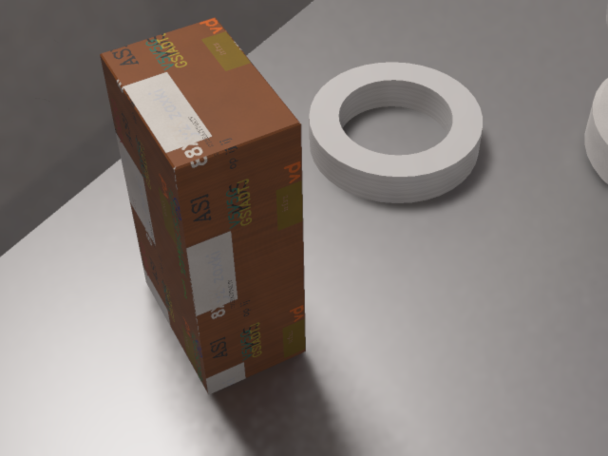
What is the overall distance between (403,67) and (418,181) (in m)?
0.108

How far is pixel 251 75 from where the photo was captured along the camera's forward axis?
462 millimetres

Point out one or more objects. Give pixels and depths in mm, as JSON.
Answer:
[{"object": "box", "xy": [213, 198], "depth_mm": 444}]

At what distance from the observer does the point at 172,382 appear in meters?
0.554

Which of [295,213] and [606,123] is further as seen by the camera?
[606,123]

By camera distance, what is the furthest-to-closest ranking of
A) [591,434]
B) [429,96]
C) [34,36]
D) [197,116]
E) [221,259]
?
[34,36]
[429,96]
[591,434]
[221,259]
[197,116]

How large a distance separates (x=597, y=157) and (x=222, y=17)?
49.9 cm

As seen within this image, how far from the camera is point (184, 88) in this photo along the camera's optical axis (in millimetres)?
456

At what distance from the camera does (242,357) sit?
539 mm

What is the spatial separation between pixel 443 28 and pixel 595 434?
362mm

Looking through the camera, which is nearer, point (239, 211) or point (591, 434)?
point (239, 211)

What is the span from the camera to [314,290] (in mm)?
597

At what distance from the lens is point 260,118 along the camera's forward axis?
0.442m

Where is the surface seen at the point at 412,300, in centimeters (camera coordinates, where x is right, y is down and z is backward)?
(6.4, 4.3, -59.1)

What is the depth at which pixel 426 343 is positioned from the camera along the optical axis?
0.570 m

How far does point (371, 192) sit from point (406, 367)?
0.430 feet

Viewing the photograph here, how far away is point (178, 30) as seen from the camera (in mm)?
486

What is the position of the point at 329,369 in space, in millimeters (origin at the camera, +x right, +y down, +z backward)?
(14, 79, -559)
